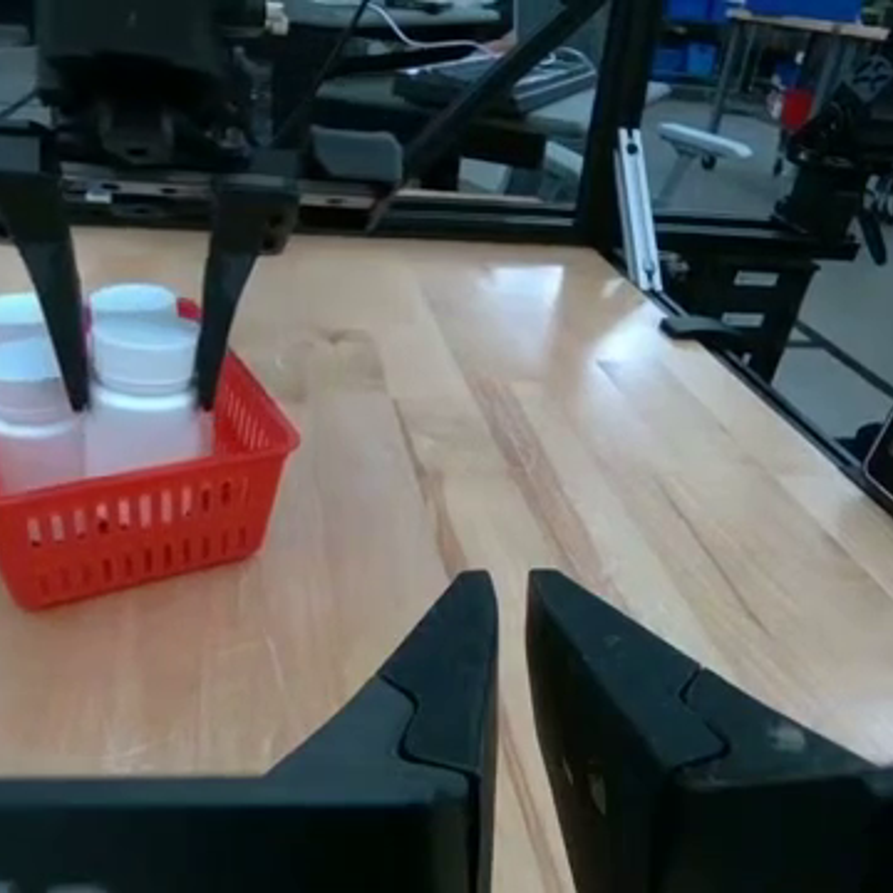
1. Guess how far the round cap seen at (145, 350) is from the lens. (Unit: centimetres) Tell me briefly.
Roughly 29.1 centimetres from the viewpoint.
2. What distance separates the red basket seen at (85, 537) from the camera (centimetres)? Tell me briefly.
Maybe 26.9 centimetres.
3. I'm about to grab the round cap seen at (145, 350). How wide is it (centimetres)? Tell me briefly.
Probably around 3.6 centimetres.
